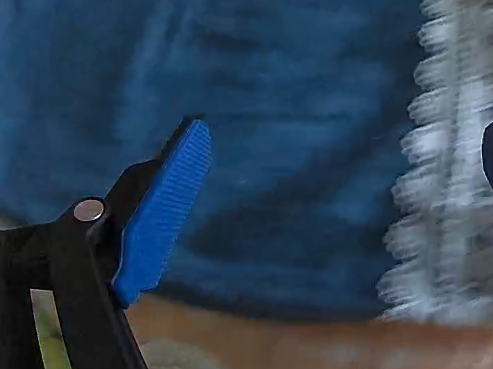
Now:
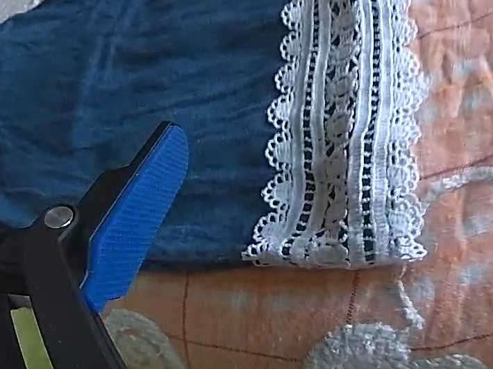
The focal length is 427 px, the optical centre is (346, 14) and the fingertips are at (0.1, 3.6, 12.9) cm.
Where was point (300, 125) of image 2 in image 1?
[442, 164]
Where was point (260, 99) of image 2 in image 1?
[387, 127]
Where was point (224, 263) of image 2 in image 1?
[340, 317]
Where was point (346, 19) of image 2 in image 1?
out of view
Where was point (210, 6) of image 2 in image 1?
out of view
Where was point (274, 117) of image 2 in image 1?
[409, 151]
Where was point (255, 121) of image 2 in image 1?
[377, 150]
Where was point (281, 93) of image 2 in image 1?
[417, 124]
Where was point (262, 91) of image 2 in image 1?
[390, 117]
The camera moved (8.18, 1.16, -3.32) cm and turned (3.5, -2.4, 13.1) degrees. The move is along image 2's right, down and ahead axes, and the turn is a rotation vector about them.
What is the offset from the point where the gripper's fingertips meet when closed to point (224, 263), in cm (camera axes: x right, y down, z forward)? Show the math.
Same point in image 1: (340, 317)
Lens distortion: too large to triangulate
Estimated depth ≈ 15.4 cm
Right of the camera ≈ -5.2 cm
Down from the camera ≈ 10.7 cm
From the fingertips = (right, down, depth) - fingertips = (-5.2, 10.7, 15.4) - (0.1, 3.6, 12.9) = (-5.3, 7.1, 2.5) cm
Between the fingers? no
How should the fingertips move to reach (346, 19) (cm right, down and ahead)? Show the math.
Same point in image 1: out of view, so can't triangulate
Estimated depth ≈ 21.0 cm
Right of the camera = (x - centre x) * depth / focal length = (346 - 346) * 21.0 / 427 = 0.0 cm
Down from the camera = (y - centre y) * depth / focal length = (19 - 14) * 21.0 / 427 = 0.2 cm
From the fingertips = (right, down, depth) - fingertips = (0.0, 0.2, 21.0) - (0.1, 3.6, 12.9) = (-0.1, -3.4, 8.1) cm
Between the fingers? no
